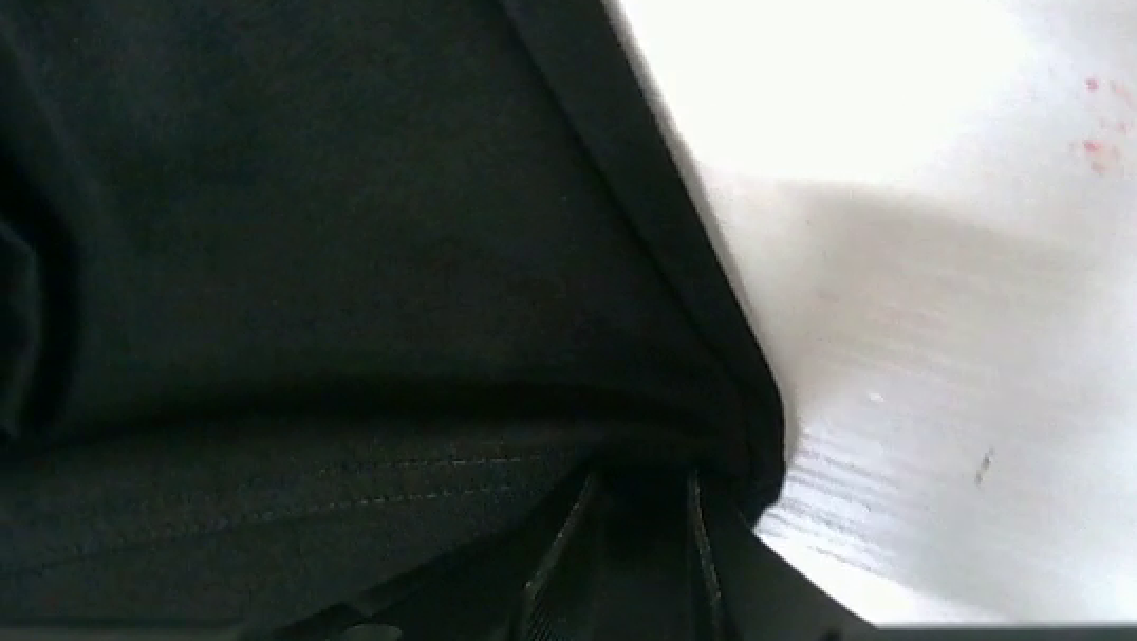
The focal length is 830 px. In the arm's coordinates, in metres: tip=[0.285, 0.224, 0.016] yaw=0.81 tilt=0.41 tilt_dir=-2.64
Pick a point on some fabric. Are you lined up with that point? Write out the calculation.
Fabric: pixel (345, 202)
Spot straight below the gripper: (641, 481)
Offset right in the image: about -0.053 m
Offset up in the image: about 0.044 m
Image right, in the arm's axes = (cos(yaw), sin(yaw)) = (cos(0.81), sin(0.81)) = (0.689, 0.724)
Image up, in the arm's axes = (-sin(yaw), cos(yaw)) = (-0.724, 0.689)
Move = offset right * image right + offset up * image up = -0.053 * (0.689, 0.724) + 0.044 * (-0.724, 0.689) = (-0.068, -0.008) m
Goal = tip + move = (0.285, 0.224) + (-0.068, -0.008) = (0.217, 0.216) m
Length of the move = sqrt((-0.068)^2 + (-0.008)^2) = 0.068 m
Lined up (within 0.02 m)? 0.068 >= 0.02, so no
